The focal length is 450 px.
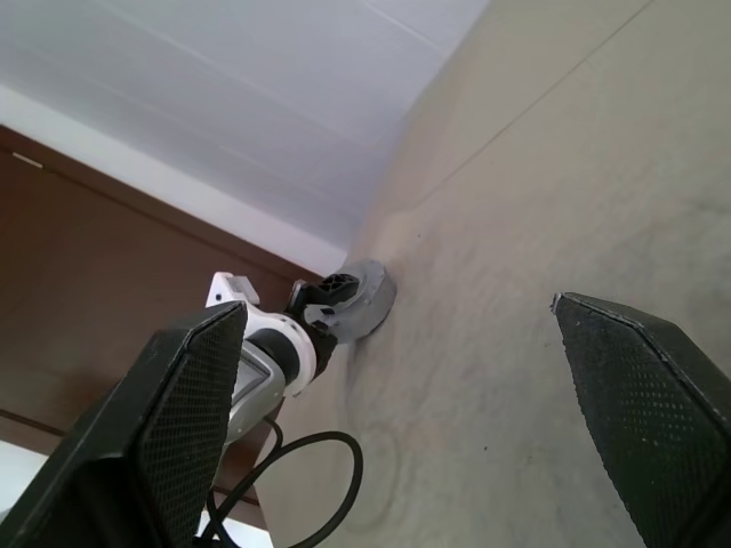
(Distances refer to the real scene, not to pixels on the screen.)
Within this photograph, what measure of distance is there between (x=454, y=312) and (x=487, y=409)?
8.5cm

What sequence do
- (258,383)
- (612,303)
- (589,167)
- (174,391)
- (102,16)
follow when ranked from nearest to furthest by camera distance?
(174,391), (612,303), (589,167), (258,383), (102,16)

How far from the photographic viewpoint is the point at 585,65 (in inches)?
10.25

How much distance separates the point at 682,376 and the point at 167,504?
76 mm

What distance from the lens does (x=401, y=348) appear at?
338 mm

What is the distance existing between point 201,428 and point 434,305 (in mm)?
253

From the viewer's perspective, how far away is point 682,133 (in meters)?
0.165

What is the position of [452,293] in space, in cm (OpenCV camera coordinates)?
(6.1, 1.3, 29.4)

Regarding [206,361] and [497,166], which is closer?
[206,361]

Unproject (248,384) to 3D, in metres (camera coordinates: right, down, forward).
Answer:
(-0.075, 0.075, 0.305)

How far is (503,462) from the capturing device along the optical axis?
0.591ft

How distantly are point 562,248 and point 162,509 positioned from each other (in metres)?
0.192

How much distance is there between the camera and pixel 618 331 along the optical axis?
0.256ft

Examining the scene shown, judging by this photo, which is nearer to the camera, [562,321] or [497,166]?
[562,321]

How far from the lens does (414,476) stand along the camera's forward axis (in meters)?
0.240

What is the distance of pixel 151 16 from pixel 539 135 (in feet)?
2.965

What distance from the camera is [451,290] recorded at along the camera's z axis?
0.299 meters

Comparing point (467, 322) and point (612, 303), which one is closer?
point (612, 303)

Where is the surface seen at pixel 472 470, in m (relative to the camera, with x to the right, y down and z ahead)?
(0.050, 0.087, 0.197)

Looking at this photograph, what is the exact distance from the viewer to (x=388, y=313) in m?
0.406

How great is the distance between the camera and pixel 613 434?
0.260 ft

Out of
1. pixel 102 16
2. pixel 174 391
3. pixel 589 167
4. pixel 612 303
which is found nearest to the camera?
pixel 174 391

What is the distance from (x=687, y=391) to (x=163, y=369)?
75mm
